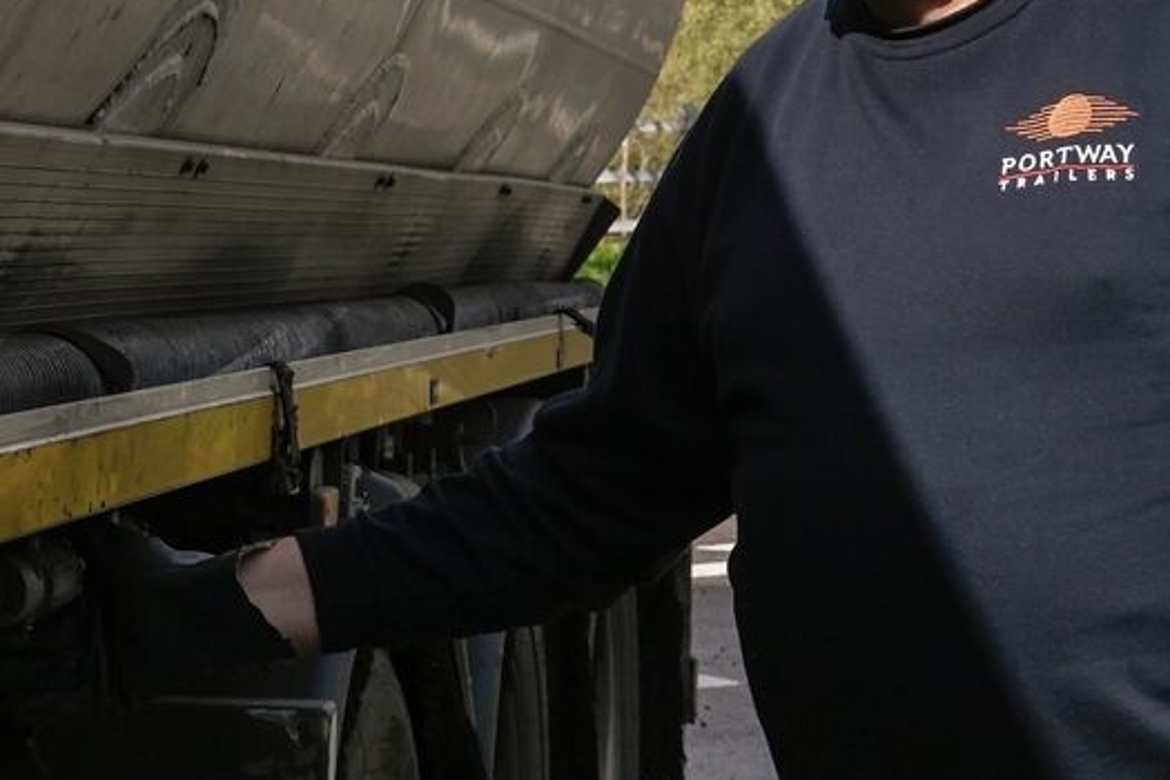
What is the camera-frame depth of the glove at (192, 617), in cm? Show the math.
Opposite edges: (107, 650), (294, 650)
Physical size across the view ≈ 13.1 cm
Size in pixels = 294 − 107 = 187 px
Focal length ≈ 4600 px
Distance from the camera = focal length × physical size / size in pixels = 4600 × 13.1 / 187 = 322.2 cm
